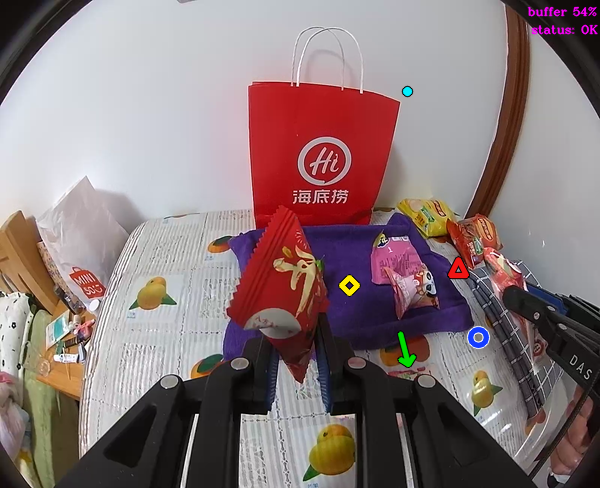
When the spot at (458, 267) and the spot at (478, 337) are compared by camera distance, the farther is the spot at (458, 267).
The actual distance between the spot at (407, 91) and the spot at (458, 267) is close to three hundred ninety-one millimetres.
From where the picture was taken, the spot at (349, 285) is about three hundred fifty-three millimetres away.
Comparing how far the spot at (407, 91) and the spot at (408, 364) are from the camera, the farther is the spot at (407, 91).
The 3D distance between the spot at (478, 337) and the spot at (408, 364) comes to one hundred sixty-three millimetres.
